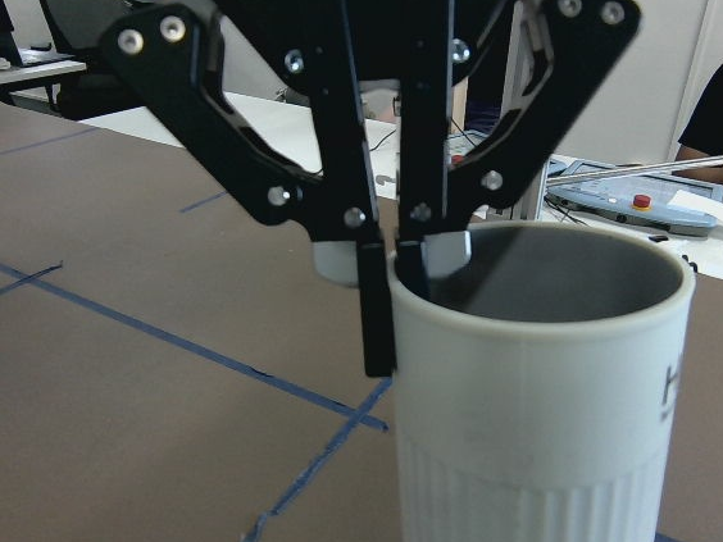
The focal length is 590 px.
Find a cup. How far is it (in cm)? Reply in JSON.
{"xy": [540, 355], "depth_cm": 12.7}
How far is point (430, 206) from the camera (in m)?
0.152
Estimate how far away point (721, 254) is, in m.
0.958
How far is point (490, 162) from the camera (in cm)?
15.6
